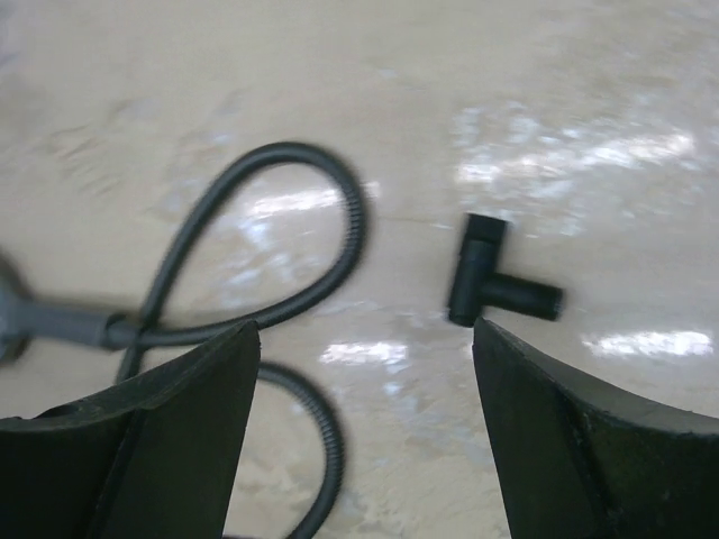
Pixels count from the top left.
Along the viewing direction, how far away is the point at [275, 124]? 29.6 cm
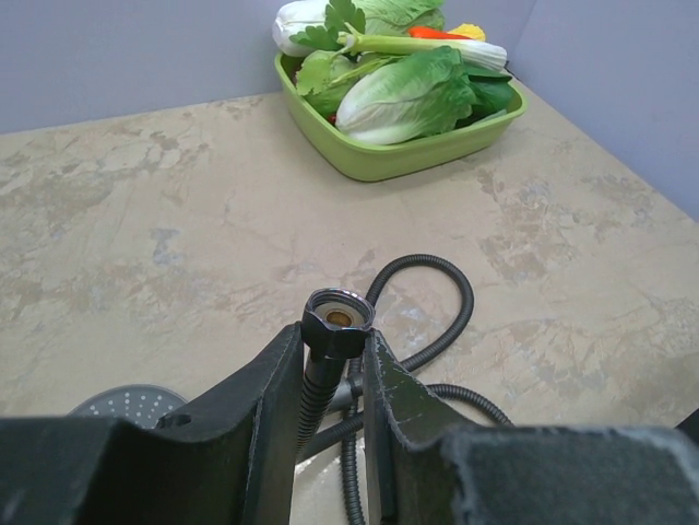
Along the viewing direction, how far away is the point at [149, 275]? 46.1 cm
